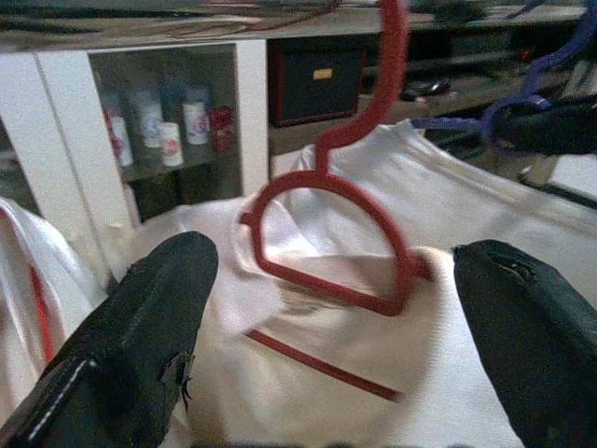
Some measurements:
Which sits in front relative to the camera, the spot at pixel <154, 345> or the spot at pixel <240, 142>?
spot at pixel <154, 345>
Let me check the distance from the spot at pixel <154, 345> to the spot at pixel <242, 127>. In m, please. Roughly is fine. Digits only.
0.75
i need the depth for the spot at pixel <215, 162>
In m, please. Roughly is fine. Digits only.
0.81
depth of the spot at pixel <148, 387>
In m, please. Roughly is fine. Digits only.
0.07
Compared with the spot at pixel <85, 123>, is the spot at pixel <170, 122> closer to the camera? Reply YES or NO.
NO
